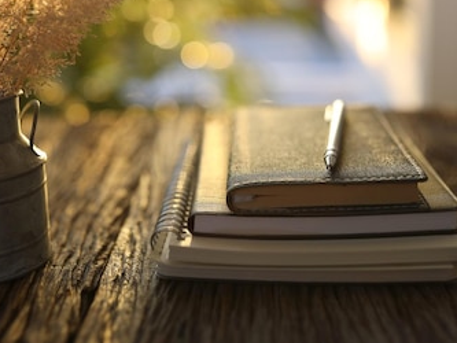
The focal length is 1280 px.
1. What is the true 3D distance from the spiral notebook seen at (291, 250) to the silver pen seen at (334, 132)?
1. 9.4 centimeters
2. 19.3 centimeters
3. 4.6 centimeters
1
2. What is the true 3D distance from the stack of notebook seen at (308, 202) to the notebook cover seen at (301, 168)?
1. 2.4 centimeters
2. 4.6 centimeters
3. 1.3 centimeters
1
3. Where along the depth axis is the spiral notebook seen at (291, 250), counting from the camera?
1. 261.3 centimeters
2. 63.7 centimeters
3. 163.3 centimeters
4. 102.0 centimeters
2
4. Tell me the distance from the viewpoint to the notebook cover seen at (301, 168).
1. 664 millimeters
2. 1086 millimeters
1
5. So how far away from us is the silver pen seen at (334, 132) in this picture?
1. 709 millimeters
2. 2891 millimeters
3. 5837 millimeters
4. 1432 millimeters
1
